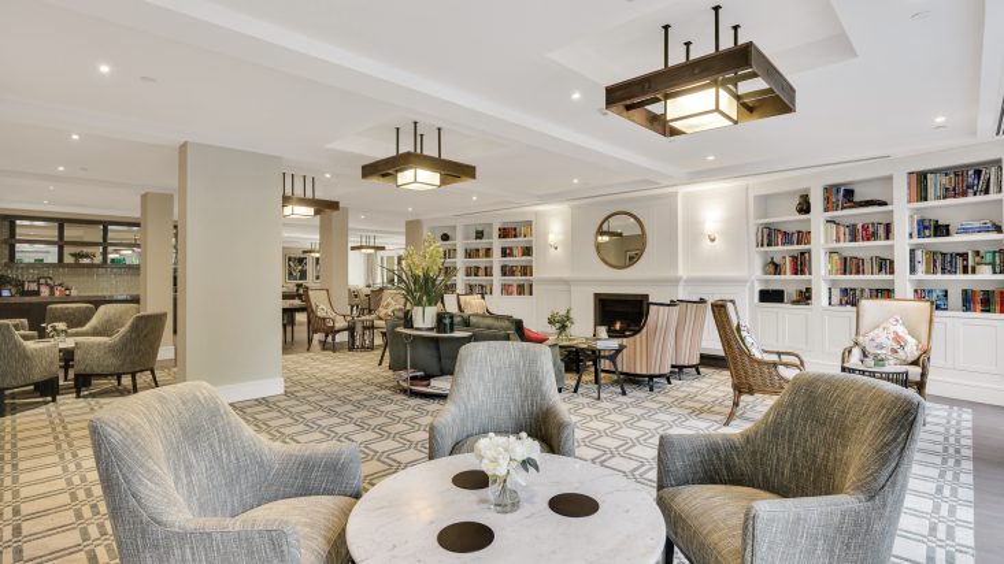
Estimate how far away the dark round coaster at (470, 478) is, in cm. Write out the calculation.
Endpoints: (451, 480), (489, 479)
Real size ≈ 13.4 cm
Size in the image = √((489 − 451)² + (480 − 479)²) = 38 px
Focal length ≈ 500 px
Depth = focal length × real size ÷ size in the image = 500 × 13.4 ÷ 38 = 176.3 cm
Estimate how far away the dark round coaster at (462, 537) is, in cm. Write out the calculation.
Endpoints: (436, 539), (494, 535)
Real size ≈ 16.1 cm
Size in the image = √((494 − 436)² + (539 − 535)²) = 58 px
Depth = focal length × real size ÷ size in the image = 500 × 16.1 ÷ 58 = 138.8 cm
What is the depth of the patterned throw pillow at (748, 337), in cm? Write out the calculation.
Endpoints: (738, 321), (759, 358)
Real size ≈ 37.9 cm
Size in the image = √((759 − 738)² + (358 − 321)²) = 43 px
Depth = focal length × real size ÷ size in the image = 500 × 37.9 ÷ 43 = 440.7 cm
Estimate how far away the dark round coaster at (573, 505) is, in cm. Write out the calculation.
Endpoints: (547, 505), (599, 505)
Real size ≈ 16.3 cm
Size in the image = 599 − 547 = 52 px
Depth = focal length × real size ÷ size in the image = 500 × 16.3 ÷ 52 = 156.7 cm
